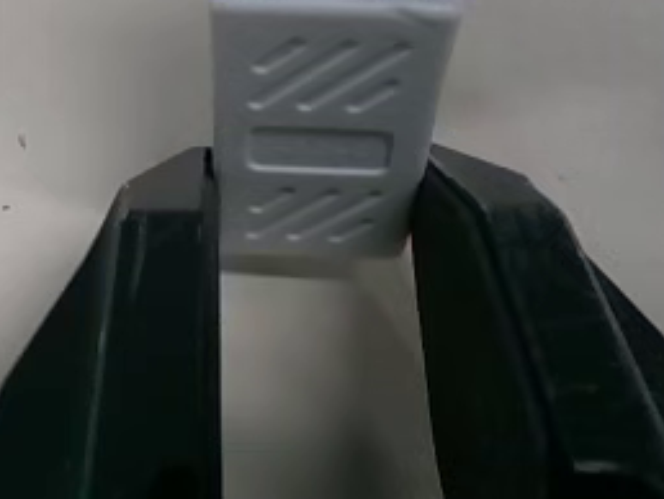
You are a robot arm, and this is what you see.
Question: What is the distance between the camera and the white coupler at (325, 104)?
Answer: 8.8 cm

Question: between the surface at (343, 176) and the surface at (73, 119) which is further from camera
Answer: the surface at (73, 119)

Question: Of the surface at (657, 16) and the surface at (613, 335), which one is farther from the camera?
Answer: the surface at (657, 16)

